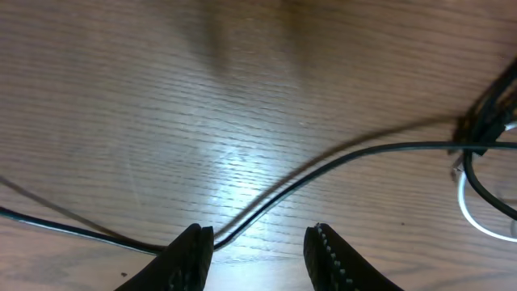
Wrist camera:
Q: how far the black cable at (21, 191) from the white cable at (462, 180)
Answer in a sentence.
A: The white cable at (462, 180) lies at a distance from the black cable at (21, 191) of about 0.289 m.
